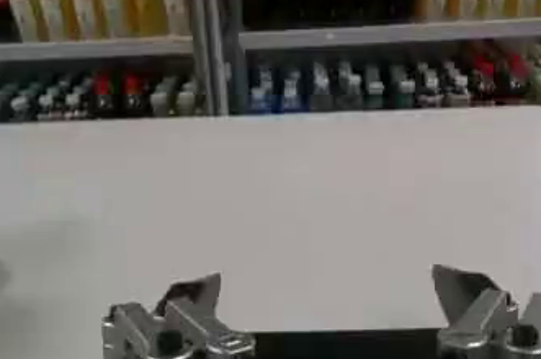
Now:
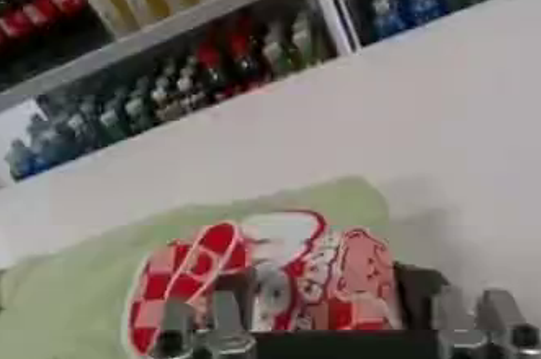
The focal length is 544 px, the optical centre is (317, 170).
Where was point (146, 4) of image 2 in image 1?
[61, 23]
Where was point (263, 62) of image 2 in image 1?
[148, 105]
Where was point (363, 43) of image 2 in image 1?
[235, 114]
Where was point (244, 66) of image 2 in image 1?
[130, 102]
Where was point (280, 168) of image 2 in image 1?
[95, 172]
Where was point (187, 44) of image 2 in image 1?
[87, 69]
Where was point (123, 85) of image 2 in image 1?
[15, 82]
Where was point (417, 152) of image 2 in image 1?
[176, 185]
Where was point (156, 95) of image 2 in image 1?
[43, 100]
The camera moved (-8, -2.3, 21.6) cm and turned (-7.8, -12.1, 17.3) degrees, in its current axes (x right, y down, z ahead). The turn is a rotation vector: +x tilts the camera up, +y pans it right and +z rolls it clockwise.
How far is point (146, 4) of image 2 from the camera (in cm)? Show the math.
In image 1: (61, 23)
Lens distortion: small
Without the rotation = (61, 23) rotated by (7.8, 12.1, -17.3) degrees = (142, 21)
Parallax in y = 21 − 4 = 17 px
Pixels from centre = 21 − 170 = -149 px
Depth = (focal length × move down − pixels from centre × move ahead) ÷ parallax = (544 × (-2.3) − (-149) × 21.6) ÷ 17 = (-1251.2 − (-3218.4)) ÷ 17 = 1967.2 ÷ 17 = 115.7 cm
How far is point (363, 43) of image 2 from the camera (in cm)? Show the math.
In image 1: (235, 114)
Lens distortion: small
Without the rotation = (235, 114) rotated by (7.8, 12.1, -17.3) degrees = (324, 50)
Parallax in x = 324 − 363 = -39 px
Pixels from centre = 324 − 317 = 7 px
Depth = (focal length × move right − pixels from centre × move ahead) ÷ parallax = (544 × (-8) − 7 × 21.6) ÷ (-39) = (-4352 − 151.2) ÷ (-39) = -4503.2 ÷ (-39) = 115.5 cm
